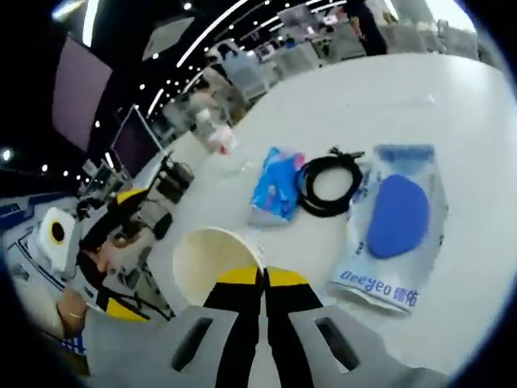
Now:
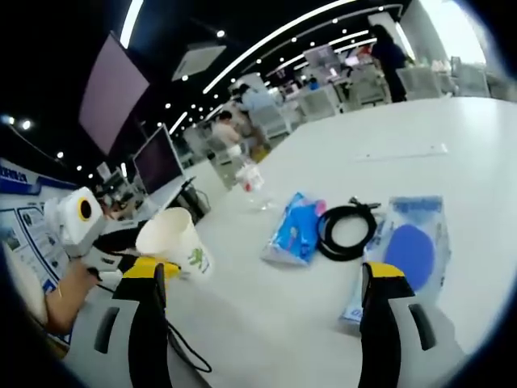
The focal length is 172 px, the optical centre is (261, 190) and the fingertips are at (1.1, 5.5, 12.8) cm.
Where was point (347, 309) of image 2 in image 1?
[336, 273]
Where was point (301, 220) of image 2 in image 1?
[279, 176]
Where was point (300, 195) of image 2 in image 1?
[276, 150]
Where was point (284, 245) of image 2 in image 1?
[263, 204]
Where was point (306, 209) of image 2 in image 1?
[284, 164]
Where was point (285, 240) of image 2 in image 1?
[263, 199]
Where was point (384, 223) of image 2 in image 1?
[370, 173]
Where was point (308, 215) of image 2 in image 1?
[287, 170]
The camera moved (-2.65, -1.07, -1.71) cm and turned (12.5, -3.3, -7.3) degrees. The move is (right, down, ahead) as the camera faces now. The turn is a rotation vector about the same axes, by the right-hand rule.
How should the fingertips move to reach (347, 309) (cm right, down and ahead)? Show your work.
In image 1: (336, 273)
Lens distortion: too large to triangulate
Estimated depth ≈ 14.0 cm
Right of the camera ≈ 9.7 cm
Down from the camera ≈ 13.4 cm
From the fingertips = (right, down, depth) - fingertips = (9.7, 13.4, 14.0) - (1.1, 5.5, 12.8) = (8.6, 7.9, 1.2) cm
Would the fingertips close on that exact spot? no
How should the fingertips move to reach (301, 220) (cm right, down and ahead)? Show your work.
In image 1: (279, 176)
Lens distortion: too large to triangulate
Estimated depth ≈ 29.1 cm
Right of the camera ≈ 7.0 cm
Down from the camera ≈ 5.2 cm
From the fingertips = (right, down, depth) - fingertips = (7.0, 5.2, 29.1) - (1.1, 5.5, 12.8) = (5.9, -0.3, 16.3) cm
Would the fingertips close on that exact spot? no
